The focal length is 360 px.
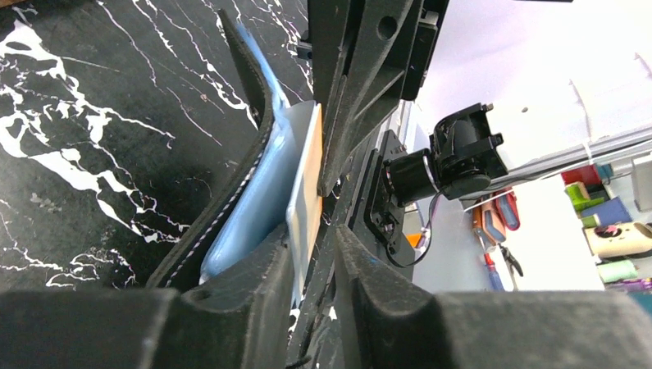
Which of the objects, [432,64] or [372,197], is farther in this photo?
[432,64]

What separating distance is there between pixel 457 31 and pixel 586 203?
2846mm

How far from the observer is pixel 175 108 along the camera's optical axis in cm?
24.1

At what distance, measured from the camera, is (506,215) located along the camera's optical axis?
2.429ft

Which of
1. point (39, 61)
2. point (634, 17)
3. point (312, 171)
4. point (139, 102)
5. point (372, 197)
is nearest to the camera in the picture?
point (312, 171)

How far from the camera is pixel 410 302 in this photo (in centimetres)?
3.7

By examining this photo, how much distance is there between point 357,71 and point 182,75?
0.511ft

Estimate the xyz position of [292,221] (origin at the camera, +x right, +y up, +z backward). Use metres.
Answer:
(-0.012, -0.013, -0.121)

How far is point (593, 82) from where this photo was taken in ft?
1.12

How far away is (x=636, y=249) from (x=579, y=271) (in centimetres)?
54.2

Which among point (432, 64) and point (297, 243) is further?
point (432, 64)

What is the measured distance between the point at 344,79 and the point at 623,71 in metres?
0.32

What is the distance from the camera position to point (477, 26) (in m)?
0.59

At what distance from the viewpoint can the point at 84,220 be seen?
17.4 cm

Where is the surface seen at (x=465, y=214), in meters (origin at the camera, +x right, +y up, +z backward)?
(0.298, -0.064, -0.763)

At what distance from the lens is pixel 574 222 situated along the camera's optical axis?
253.8 cm

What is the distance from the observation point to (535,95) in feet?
1.24

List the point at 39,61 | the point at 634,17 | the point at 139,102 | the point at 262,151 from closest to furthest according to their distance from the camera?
the point at 262,151, the point at 39,61, the point at 139,102, the point at 634,17

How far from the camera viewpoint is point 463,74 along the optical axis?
653 millimetres

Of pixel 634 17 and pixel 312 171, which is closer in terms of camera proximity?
pixel 312 171

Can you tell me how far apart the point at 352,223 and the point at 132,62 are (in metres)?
0.25

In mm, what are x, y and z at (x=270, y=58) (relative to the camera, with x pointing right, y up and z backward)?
(-56, 126, -355)

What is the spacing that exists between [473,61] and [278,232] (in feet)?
2.06
